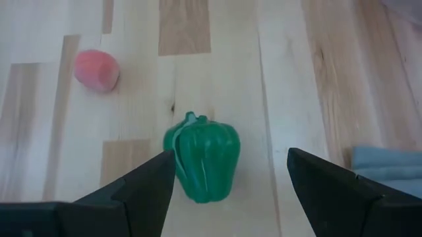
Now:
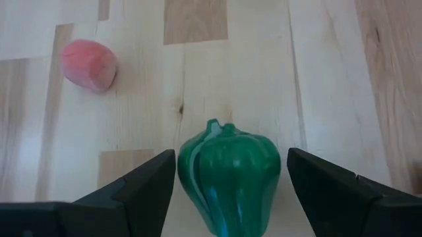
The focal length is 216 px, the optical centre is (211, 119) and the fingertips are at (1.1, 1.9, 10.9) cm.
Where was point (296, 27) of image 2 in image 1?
[264, 45]
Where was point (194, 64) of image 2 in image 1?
[183, 72]
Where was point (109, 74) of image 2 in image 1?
[113, 78]
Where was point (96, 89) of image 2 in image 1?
[102, 90]
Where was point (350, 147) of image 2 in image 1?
[302, 138]
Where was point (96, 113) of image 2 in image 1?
[101, 110]
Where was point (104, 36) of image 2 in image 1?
[108, 47]
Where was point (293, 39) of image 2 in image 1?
[261, 54]
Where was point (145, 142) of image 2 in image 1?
[143, 134]
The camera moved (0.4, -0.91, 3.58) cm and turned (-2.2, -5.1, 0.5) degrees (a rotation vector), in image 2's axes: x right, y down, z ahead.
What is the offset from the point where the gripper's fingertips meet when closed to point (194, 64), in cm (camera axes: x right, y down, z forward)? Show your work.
In image 1: (183, 72)
Lens distortion: small
With the camera's turn undone = (183, 72) rotated by (2.2, 5.1, -0.5) degrees = (202, 64)
Parallax in x = 202 − 194 = 8 px, too small to triangulate
Depth ≈ 14.7 cm
Right of the camera = (x − centre x) × depth / focal length = (194 − 211) × 14.7 / 216 = -1.2 cm
Down from the camera = (y − centre y) × depth / focal length = (64 − 119) × 14.7 / 216 = -3.7 cm
From the fingertips = (right, down, depth) − fingertips = (-1.2, -3.7, 14.7) − (1.1, 1.9, 10.9) = (-2.3, -5.6, 3.8) cm
Would closing now pinch that exact spot? no
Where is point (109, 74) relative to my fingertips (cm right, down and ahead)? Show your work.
In image 1: (113, 78)
Lens distortion: small
With the camera's turn undone = (113, 78) rotated by (2.2, 5.1, -0.5) degrees = (134, 72)
Parallax in x = 134 − 109 = 25 px
Pixels from centre = 134 − 211 = -77 px
Depth = (focal length × move right − pixels from centre × move ahead) / parallax = (216 × 0.4 − (-77) × 3.58) / 25 = (86.4 − (-275.66)) / 25 = 362.06 / 25 = 14.5 cm
Right of the camera = (x − centre x) × depth / focal length = (109 − 211) × 14.5 / 216 = -6.8 cm
Down from the camera = (y − centre y) × depth / focal length = (74 − 119) × 14.5 / 216 = -3.0 cm
From the fingertips = (right, down, depth) − fingertips = (-6.8, -3.0, 14.5) − (1.1, 1.9, 10.9) = (-7.9, -4.9, 3.6) cm
Would closing now pinch that exact spot? no
